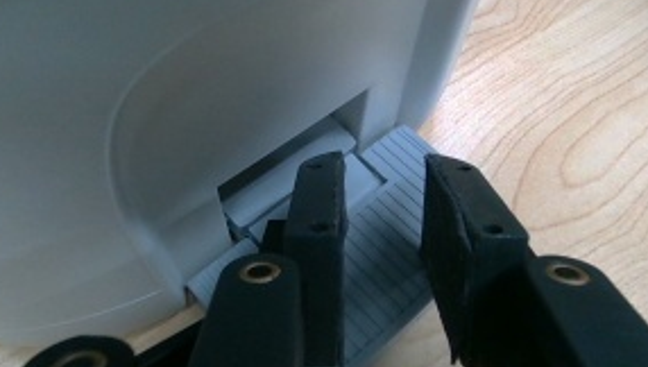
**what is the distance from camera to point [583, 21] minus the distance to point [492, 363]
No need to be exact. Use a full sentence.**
The distance from the camera to point [583, 21] exceeds that to point [492, 363] by 10 cm.

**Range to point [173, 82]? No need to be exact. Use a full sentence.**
Point [173, 82] sits 6 cm from the camera.

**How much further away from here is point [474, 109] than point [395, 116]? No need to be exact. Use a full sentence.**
Taking point [395, 116] as the reference, point [474, 109] is farther away by 3 cm.

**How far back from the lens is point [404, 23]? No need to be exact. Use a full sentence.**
Point [404, 23] has a depth from the camera of 10 cm.

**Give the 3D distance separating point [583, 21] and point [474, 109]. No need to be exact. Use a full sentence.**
The distance from point [583, 21] to point [474, 109] is 7 cm.

